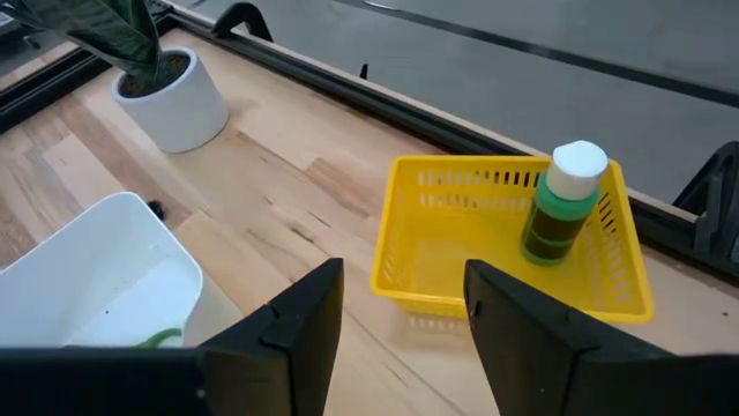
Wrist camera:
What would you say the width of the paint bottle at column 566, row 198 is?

~3.1 centimetres

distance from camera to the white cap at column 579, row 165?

~20.0 centimetres

